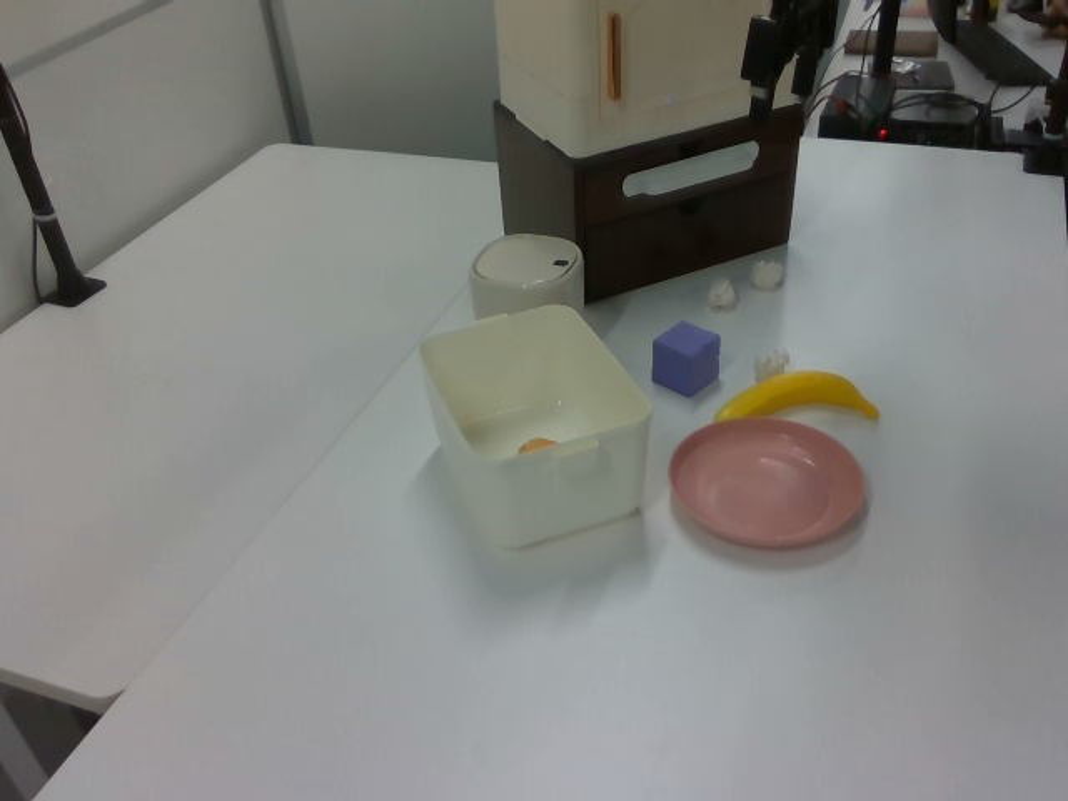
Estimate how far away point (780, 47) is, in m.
1.003
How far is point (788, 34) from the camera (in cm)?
98.7
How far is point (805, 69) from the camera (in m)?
1.073
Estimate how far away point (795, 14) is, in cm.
98.1
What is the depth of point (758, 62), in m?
1.004
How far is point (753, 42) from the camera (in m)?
0.973
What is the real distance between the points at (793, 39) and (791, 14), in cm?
2.4
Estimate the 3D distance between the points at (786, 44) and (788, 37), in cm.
0.8
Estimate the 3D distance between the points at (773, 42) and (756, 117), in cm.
8.4
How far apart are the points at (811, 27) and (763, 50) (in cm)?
8.1
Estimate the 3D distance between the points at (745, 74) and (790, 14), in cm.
6.8
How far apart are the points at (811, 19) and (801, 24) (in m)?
0.025
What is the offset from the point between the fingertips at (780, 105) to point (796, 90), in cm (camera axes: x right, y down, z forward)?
2.5, -2.4, 2.8
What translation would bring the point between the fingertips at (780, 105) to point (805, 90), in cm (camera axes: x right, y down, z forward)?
3.2, -2.2, 2.1
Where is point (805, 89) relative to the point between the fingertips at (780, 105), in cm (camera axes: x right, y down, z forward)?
3.2, -2.4, 2.1
